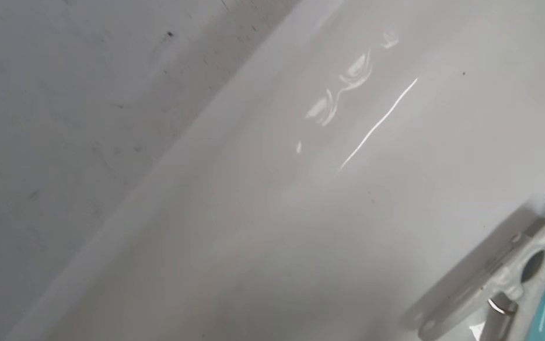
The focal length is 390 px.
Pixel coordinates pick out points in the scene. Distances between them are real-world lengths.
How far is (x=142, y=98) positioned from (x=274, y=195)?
56 mm

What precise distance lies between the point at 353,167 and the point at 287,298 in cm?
4.8

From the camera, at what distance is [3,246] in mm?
166

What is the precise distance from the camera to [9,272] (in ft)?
0.54

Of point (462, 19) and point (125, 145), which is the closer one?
point (462, 19)

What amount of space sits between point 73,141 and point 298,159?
7.7 cm

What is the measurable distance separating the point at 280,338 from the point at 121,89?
9.7 cm

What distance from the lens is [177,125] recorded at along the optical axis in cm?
15.1

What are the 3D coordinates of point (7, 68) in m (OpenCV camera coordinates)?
(-0.085, -0.033, 0.166)

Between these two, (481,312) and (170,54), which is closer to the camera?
(481,312)

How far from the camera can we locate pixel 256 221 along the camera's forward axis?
0.14 m

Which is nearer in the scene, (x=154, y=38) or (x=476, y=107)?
(x=476, y=107)

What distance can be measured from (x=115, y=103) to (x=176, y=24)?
0.03 m

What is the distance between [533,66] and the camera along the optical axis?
115 mm

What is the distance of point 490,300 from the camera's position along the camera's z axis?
0.12 meters

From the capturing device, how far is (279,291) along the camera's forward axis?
0.14 meters

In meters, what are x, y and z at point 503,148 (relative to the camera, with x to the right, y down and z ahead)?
(0.078, -0.007, 0.119)

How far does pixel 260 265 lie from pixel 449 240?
0.215ft

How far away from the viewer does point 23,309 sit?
0.17 metres

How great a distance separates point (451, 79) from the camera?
0.12m

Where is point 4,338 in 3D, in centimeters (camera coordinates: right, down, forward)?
(-8.5, 5.3, 16.6)
